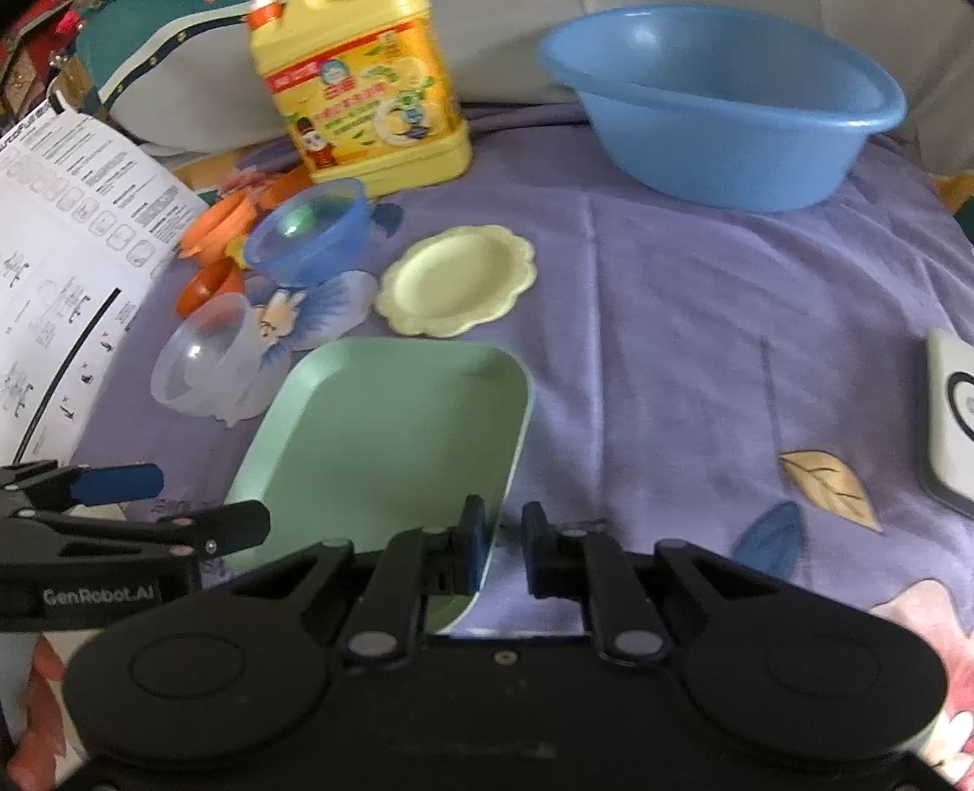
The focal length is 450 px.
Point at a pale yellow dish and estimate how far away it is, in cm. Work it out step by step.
Location: (461, 278)
Edge pixels: (378, 312), (534, 250)
Size in the image = √((534 − 378)² + (312 − 250)²) = 168 px
Real size ≈ 10.1 cm
Depth = focal length × real size / size in the image = 450 × 10.1 / 168 = 27.1 cm
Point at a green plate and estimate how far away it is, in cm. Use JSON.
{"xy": [377, 437], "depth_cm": 19.2}
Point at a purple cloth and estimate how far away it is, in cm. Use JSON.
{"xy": [688, 344], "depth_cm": 20.5}
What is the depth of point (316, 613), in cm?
6.4
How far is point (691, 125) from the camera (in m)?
0.193
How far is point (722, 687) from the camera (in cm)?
4.3
